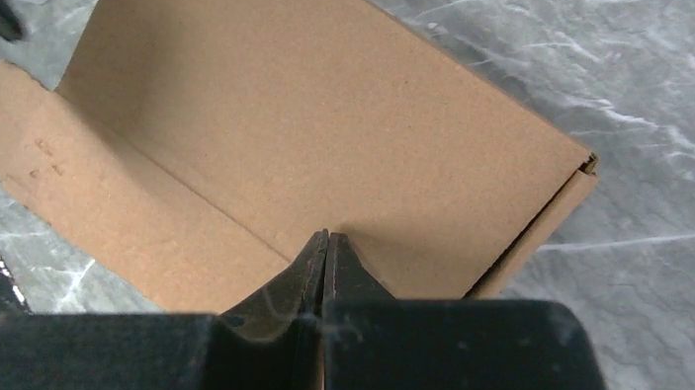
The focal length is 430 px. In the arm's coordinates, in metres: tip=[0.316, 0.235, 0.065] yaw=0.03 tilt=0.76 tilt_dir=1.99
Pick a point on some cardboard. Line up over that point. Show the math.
Cardboard: pixel (257, 117)
Going straight down, the gripper lands at: (376, 209)
Gap right in the image ≈ -0.028 m
Gap up in the image ≈ 0.043 m
Image right, in the arm's axes = (cos(yaw), sin(yaw)) = (cos(0.03), sin(0.03)) = (1.000, 0.030)
Image up, in the arm's axes = (-sin(yaw), cos(yaw)) = (-0.030, 1.000)
Move = gap right × image right + gap up × image up = -0.028 × (1.000, 0.030) + 0.043 × (-0.030, 1.000) = (-0.029, 0.042) m
New position = tip + move = (0.316, 0.235) + (-0.029, 0.042) = (0.287, 0.277) m
Length of the move = √((-0.029)² + 0.042²) = 0.051 m
Lined up already (within 0.02 m)? 0.051 ≥ 0.02, so no
